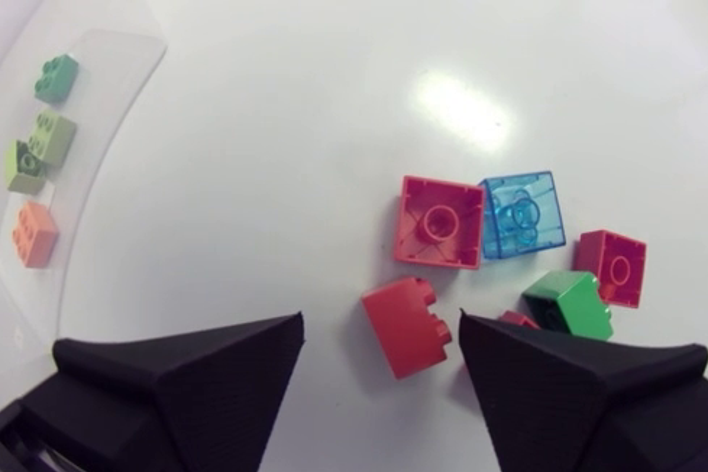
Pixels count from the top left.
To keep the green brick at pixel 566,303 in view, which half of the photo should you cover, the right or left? left
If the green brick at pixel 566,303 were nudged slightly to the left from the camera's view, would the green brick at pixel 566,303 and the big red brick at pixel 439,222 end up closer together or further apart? closer together
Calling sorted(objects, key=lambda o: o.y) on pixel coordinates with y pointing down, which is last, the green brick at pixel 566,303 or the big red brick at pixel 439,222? the green brick
